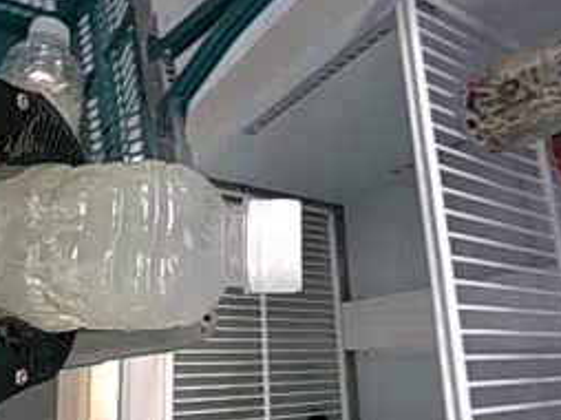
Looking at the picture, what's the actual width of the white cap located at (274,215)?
About 1.7 cm
